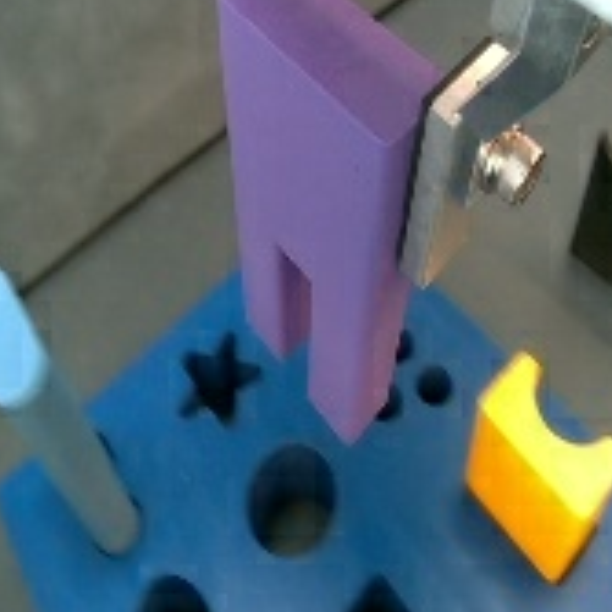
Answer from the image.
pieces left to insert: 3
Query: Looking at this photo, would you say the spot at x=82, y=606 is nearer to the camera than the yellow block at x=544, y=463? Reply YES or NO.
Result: NO
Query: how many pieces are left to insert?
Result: There are 3 pieces left to insert.
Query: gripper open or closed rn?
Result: Closed on a block
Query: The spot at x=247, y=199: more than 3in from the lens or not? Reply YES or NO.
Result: YES
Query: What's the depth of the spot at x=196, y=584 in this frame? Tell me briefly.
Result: Looking through the camera, the spot at x=196, y=584 is about 10.1in away.
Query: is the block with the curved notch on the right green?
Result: No, the block with the curved notch is yellow-orange.
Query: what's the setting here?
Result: A shape-sorting board with cutout holes sits on a plain greyish surface.
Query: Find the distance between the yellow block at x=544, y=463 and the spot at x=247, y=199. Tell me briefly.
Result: Measured in 3D, the distance from the yellow block at x=544, y=463 to the spot at x=247, y=199 is 5.2in.
